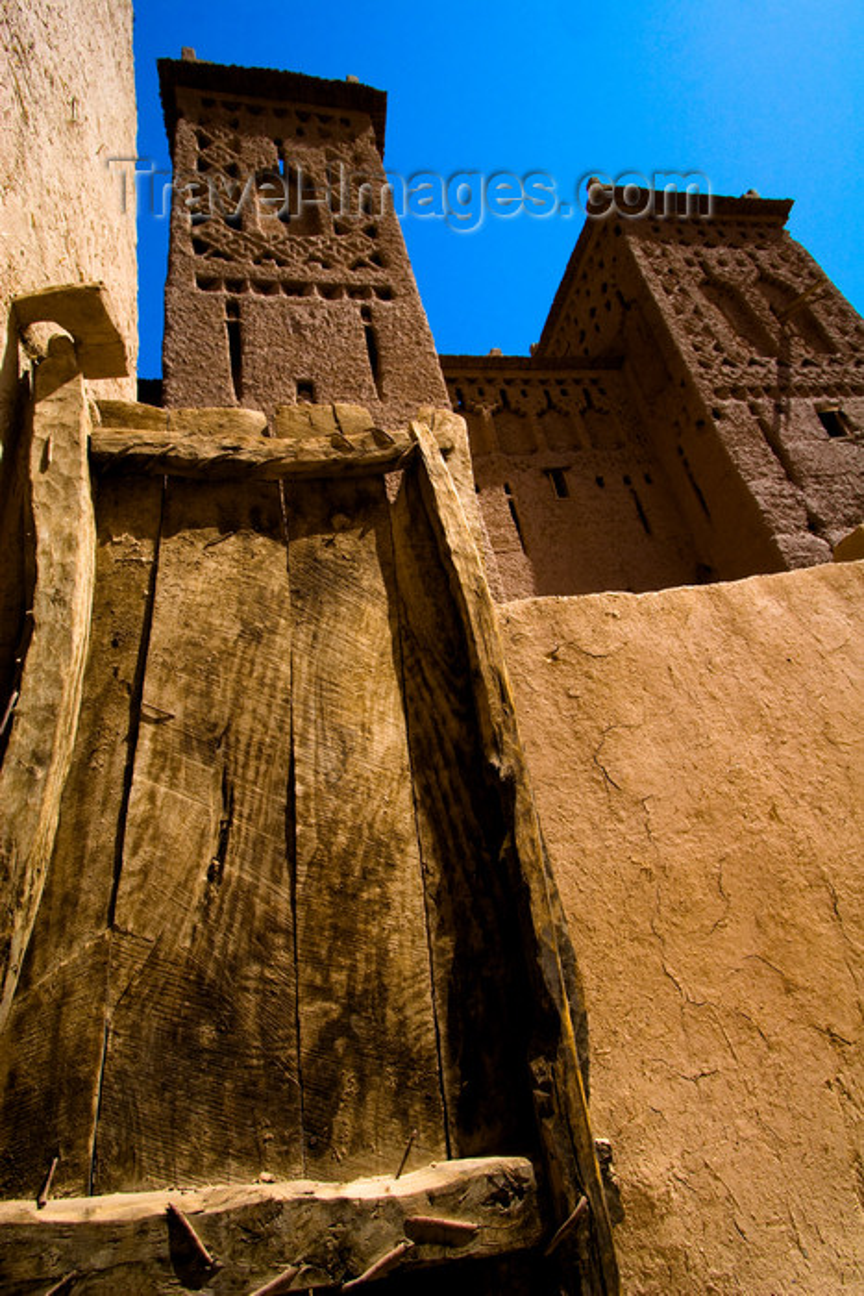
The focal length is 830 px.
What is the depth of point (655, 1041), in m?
1.756
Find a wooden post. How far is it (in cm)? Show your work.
Position in the image: (522, 882)
Edge pixels: (419, 423), (604, 1289)
Apparent size = sqrt((604 - 419)**2 + (1289 - 423)**2) = 886 px
Real size ~ 157.0 cm
Distance = focal length * real size / apparent size = 830 * 157.0 / 886 = 147.1 cm
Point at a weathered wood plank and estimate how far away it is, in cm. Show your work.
Position in the image: (206, 865)
Edge pixels: (189, 1182), (228, 487)
Apparent size = sqrt((228 - 189)**2 + (1182 - 487)**2) = 696 px
Real size ~ 124.3 cm
Distance = focal length * real size / apparent size = 830 * 124.3 / 696 = 148.2 cm
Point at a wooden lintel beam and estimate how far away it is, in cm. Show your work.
Position in the image: (246, 454)
Edge pixels: (91, 450), (409, 454)
Apparent size = sqrt((409 - 91)**2 + (454 - 450)**2) = 318 px
Real size ~ 72.6 cm
Distance = focal length * real size / apparent size = 830 * 72.6 / 318 = 189.5 cm
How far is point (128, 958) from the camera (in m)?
1.407
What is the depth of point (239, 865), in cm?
151.3
